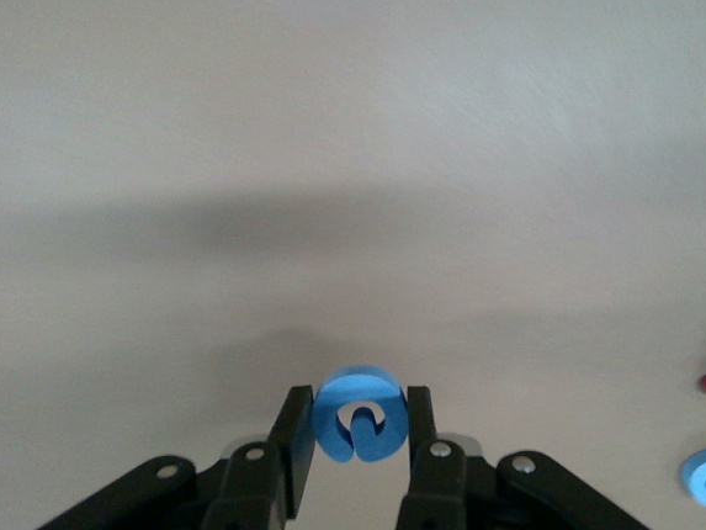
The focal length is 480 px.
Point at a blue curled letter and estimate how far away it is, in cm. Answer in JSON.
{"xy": [372, 440], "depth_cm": 15.4}
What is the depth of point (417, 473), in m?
0.11
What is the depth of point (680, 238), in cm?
22.0
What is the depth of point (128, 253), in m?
0.22
